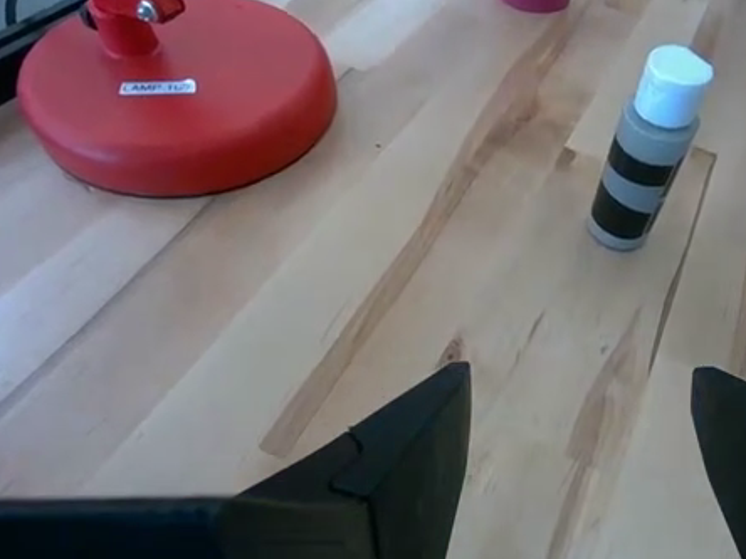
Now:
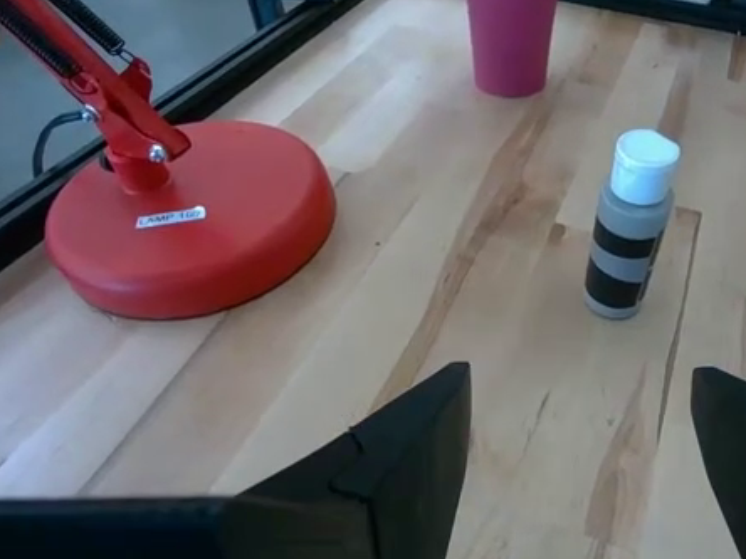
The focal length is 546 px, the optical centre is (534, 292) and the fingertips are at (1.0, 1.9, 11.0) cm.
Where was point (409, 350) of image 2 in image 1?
[403, 254]
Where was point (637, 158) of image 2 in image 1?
[669, 74]
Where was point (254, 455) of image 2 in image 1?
[233, 344]
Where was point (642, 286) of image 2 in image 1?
[651, 217]
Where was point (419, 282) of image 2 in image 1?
[419, 187]
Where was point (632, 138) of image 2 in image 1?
[666, 53]
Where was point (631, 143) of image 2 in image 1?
[664, 58]
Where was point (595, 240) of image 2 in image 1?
[609, 163]
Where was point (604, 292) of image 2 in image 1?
[610, 220]
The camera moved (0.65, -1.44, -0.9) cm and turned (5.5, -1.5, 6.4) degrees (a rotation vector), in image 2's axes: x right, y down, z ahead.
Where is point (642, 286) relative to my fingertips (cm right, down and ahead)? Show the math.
Match in image 1: (651, 217)
Lens distortion: small
Without the rotation = (651, 217) rotated by (-5.5, 1.5, -6.4) degrees = (659, 256)
Shift in y = 256 - 286 = -30 px
Pixels from centre = 256 - 292 = -36 px
Depth = (focal length × move down - pixels from centre × move ahead) / shift = (546 × (-1.44) - (-36) × (-0.9)) / (-30) = (-786.24 - 32.4) / (-30) = -818.64 / (-30) = 27.3 cm
Right of the camera = (x - centre x) × depth / focal length = (642 - 534) × 27.3 / 546 = 5.4 cm
Down from the camera = (y - centre y) × depth / focal length = (286 - 292) × 27.3 / 546 = -0.3 cm
From the fingertips = (right, down, depth) - fingertips = (5.4, -0.3, 27.3) - (1.0, 1.9, 11.0) = (4.4, -2.2, 16.3) cm
Is that point where the fingertips would close? no
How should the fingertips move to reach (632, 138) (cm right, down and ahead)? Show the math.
Match in image 1: (666, 53)
Lens distortion: small
Without the rotation = (666, 53) rotated by (-5.5, 1.5, -6.4) degrees = (652, 98)
Shift in y = 98 - 138 = -40 px
Pixels from centre = 98 - 292 = -194 px
Depth = (focal length × move down - pixels from centre × move ahead) / shift = (546 × (-1.44) - (-194) × (-0.9)) / (-40) = (-786.24 - 174.6) / (-40) = -960.84 / (-40) = 24.0 cm
Right of the camera = (x - centre x) × depth / focal length = (632 - 534) × 24.0 / 546 = 4.3 cm
Down from the camera = (y - centre y) × depth / focal length = (138 - 292) × 24.0 / 546 = -6.8 cm
From the fingertips = (right, down, depth) - fingertips = (4.3, -6.8, 24.0) - (1.0, 1.9, 11.0) = (3.3, -8.7, 13.0) cm
Is that point where the fingertips would close? no
